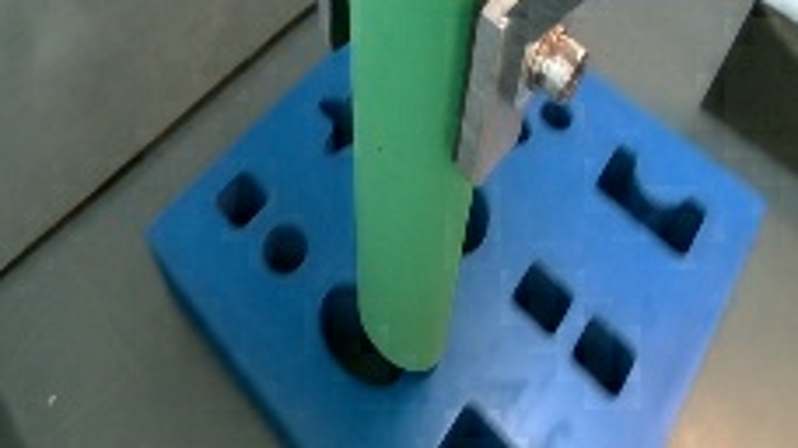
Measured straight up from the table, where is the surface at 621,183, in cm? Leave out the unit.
3.3
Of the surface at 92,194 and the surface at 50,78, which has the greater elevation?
surface at 50,78
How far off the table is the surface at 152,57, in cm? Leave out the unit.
3.2
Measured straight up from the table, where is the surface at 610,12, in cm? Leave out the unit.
0.0
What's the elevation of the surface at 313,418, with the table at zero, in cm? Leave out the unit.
4.9
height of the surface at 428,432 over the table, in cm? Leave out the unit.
4.9
